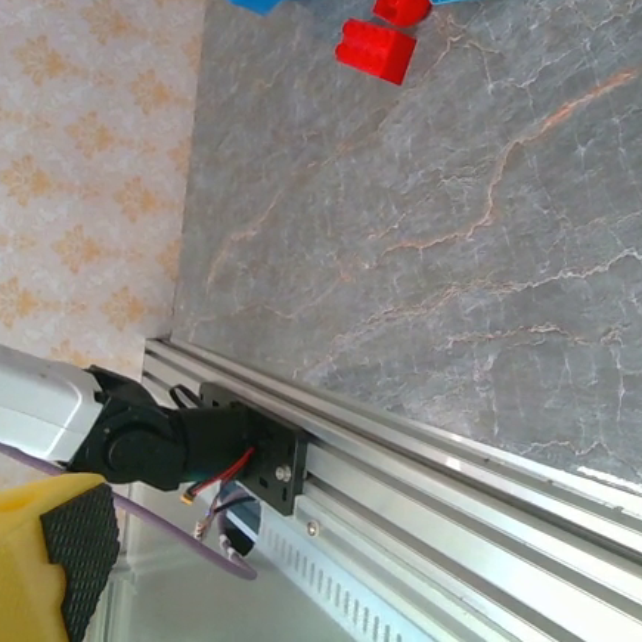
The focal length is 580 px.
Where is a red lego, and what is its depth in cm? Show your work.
Location: (377, 50)
Endpoints: (366, 71), (383, 27)
Apparent span = √((383 − 366)² + (71 − 27)²) = 47 px
Physical span ≈ 3.1 cm
Depth = focal length × physical span / apparent span = 580 × 3.1 / 47 = 38.3 cm
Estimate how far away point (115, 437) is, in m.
0.41
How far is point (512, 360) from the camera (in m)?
0.31
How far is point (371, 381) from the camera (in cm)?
39.9
